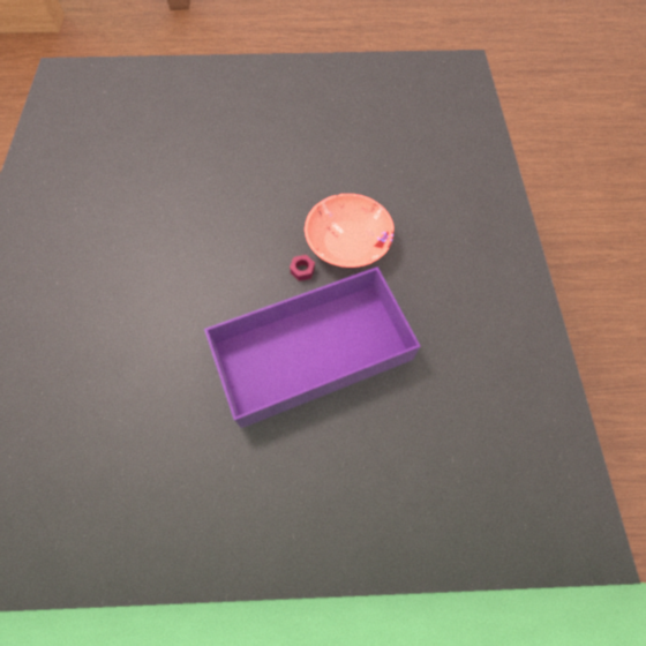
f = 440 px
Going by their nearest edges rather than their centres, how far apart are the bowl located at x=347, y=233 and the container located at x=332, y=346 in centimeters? 2 cm
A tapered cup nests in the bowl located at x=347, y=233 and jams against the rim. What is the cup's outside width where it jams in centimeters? 15 cm
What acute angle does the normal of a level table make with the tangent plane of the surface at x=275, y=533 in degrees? 90°
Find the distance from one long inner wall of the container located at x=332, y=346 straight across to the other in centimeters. 14 cm
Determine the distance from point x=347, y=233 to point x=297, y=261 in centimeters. 11 cm
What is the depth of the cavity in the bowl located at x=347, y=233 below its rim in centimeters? 3 cm
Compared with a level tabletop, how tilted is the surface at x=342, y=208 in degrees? 44°
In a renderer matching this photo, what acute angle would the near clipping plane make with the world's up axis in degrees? 65°
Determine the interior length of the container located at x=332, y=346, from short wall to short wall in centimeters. 29 cm
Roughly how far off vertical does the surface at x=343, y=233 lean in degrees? 90°
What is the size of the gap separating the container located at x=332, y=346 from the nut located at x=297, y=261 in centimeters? 5 cm
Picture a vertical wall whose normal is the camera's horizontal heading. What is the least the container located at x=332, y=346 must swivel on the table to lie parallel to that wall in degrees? 22°
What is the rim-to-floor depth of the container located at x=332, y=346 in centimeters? 6 cm
